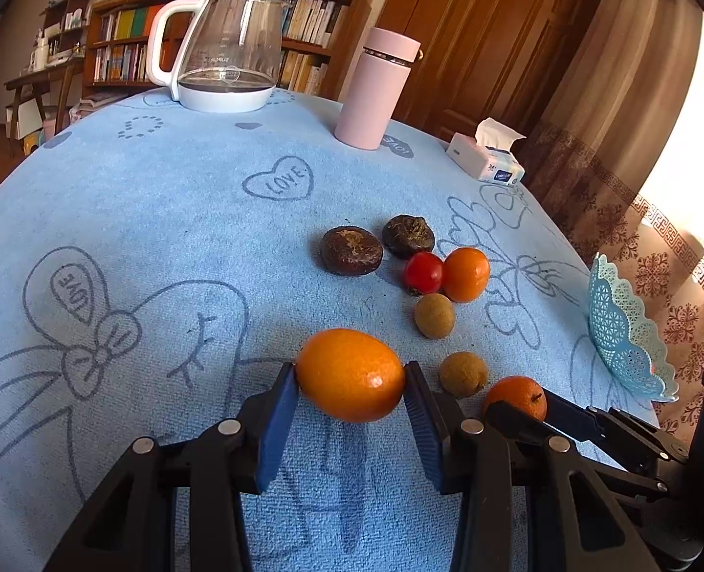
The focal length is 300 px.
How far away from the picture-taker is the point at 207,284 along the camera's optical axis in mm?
151

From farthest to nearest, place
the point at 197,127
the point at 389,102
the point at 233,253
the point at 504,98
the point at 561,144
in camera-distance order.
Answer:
the point at 504,98, the point at 561,144, the point at 389,102, the point at 197,127, the point at 233,253

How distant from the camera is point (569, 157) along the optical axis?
747 millimetres

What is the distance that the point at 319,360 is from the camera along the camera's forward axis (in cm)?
10.4

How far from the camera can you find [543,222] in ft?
1.404

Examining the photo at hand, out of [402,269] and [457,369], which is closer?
[457,369]

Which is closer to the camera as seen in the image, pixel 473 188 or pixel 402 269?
pixel 402 269

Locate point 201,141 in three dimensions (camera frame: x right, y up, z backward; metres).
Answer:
(-0.149, 0.144, -0.247)

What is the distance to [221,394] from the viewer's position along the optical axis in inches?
4.49

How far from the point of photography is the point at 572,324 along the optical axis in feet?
0.839

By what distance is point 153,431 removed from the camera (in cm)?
9.0

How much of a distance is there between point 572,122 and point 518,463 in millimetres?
1130

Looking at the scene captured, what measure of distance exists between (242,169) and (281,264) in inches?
4.60

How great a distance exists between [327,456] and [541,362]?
18.4 centimetres

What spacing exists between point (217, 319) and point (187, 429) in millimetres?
59

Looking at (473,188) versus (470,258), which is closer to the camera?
(470,258)

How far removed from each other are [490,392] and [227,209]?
0.209 m

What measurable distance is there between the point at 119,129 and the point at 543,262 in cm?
52.0

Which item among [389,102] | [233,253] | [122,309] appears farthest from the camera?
[389,102]

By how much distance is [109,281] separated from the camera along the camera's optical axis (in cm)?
12.6

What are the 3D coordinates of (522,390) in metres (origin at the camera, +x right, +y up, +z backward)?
(0.093, -0.056, -0.137)

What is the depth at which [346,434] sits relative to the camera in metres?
0.121

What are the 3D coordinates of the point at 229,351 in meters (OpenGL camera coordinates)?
(-0.057, -0.031, -0.131)
